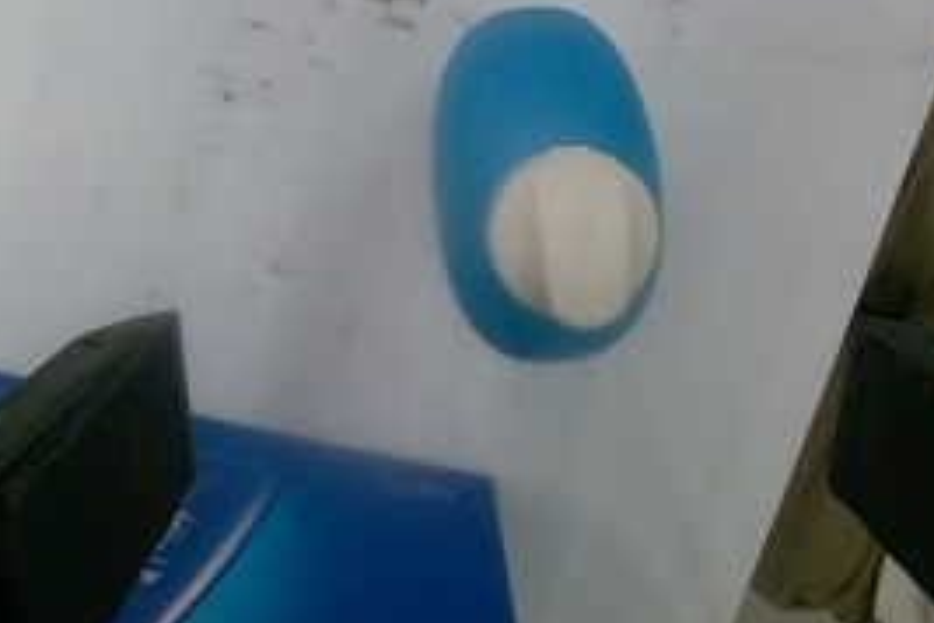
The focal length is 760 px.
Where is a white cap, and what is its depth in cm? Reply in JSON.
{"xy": [571, 236], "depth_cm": 14.1}
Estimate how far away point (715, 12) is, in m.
0.325
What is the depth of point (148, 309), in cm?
34.2
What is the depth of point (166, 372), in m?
0.092
